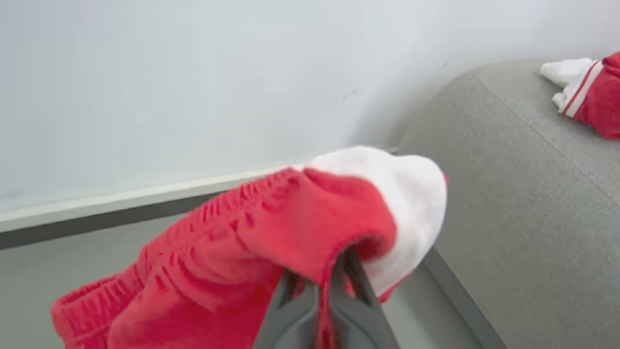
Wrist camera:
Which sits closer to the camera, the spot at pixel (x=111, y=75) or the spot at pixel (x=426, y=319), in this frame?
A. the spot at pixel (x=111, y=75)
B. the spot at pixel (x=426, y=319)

A

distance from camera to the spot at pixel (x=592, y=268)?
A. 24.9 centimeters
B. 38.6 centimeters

B

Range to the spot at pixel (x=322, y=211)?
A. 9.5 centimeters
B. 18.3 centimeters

A

